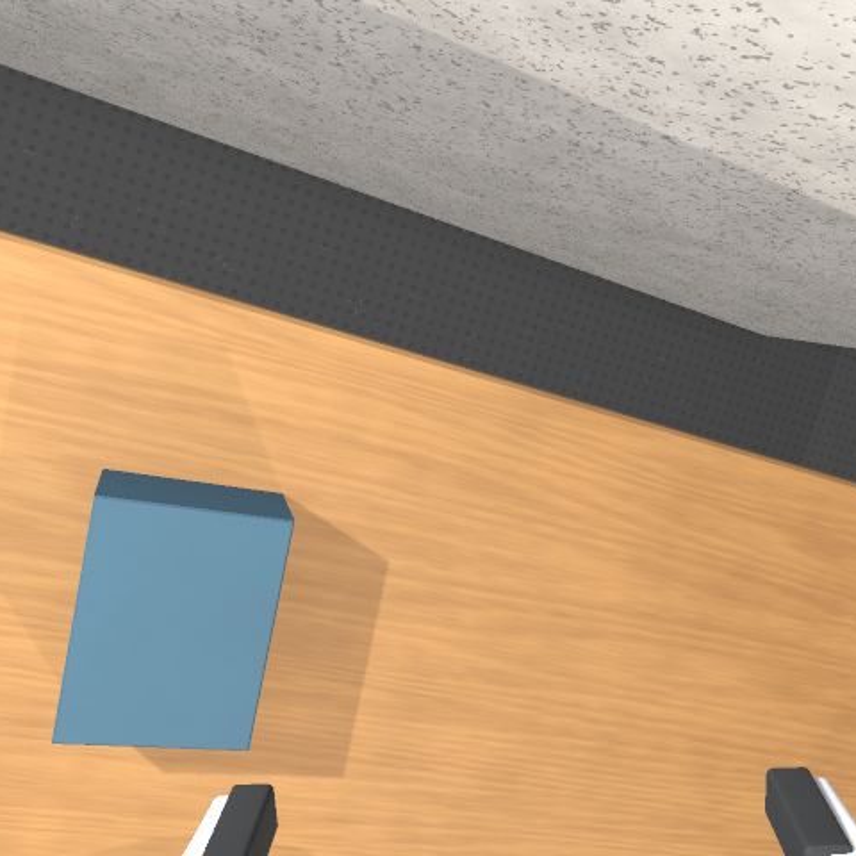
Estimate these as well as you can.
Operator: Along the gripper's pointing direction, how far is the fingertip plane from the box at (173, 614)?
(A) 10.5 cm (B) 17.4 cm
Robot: B
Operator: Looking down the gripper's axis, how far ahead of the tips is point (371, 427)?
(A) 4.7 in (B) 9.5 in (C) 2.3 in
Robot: B
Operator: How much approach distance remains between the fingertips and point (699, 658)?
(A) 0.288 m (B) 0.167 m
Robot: A
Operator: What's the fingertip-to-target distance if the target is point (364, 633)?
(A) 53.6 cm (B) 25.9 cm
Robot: B
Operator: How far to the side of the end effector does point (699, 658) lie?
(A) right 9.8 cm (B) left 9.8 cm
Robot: A
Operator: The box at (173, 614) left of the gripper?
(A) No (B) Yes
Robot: B
